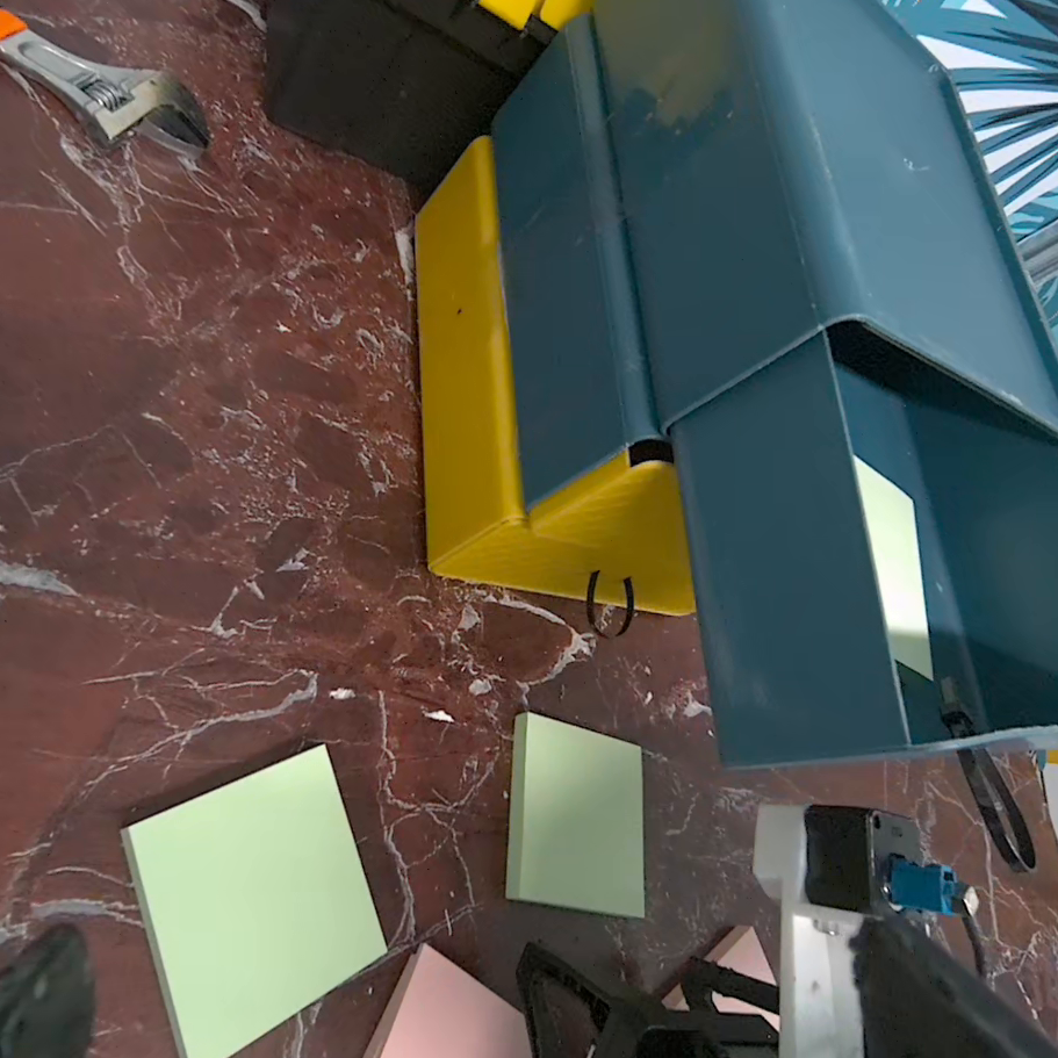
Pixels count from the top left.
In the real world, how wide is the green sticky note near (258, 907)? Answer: Probably around 7.8 cm.
